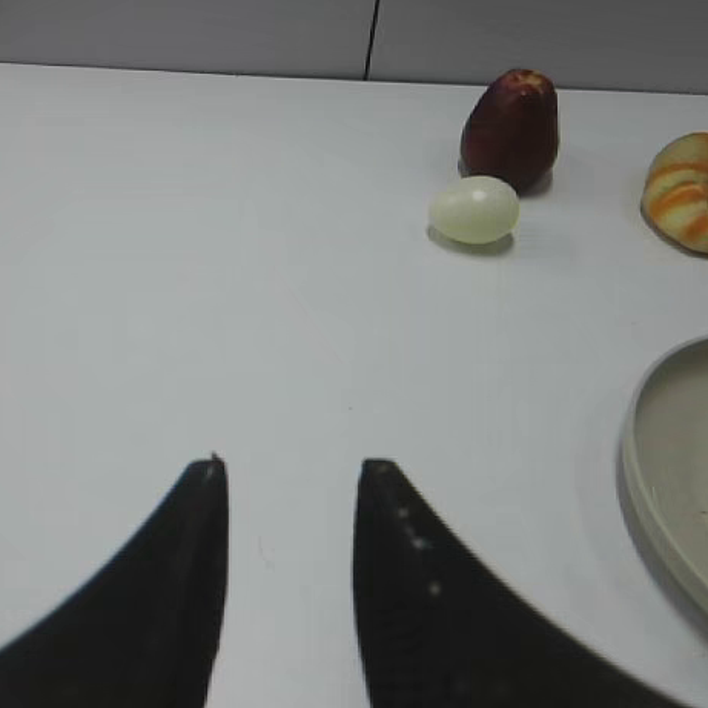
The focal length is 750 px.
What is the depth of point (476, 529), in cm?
35.5
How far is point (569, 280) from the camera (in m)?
0.479
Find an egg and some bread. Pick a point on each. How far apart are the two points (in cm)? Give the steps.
Egg: at (473, 211), depth ≈ 47.4 cm
Bread: at (705, 197), depth ≈ 49.6 cm
Offset in the image plane ≈ 15.6 cm
Depth offset = 49.6 - 47.4 = 2.2 cm
Straight-line distance = √(offset in the image plane² + depth offset²) = √(15.6² + 2.2²) = 15.8 cm
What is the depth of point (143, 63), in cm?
64.8
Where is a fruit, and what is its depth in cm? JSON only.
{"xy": [513, 129], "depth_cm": 50.3}
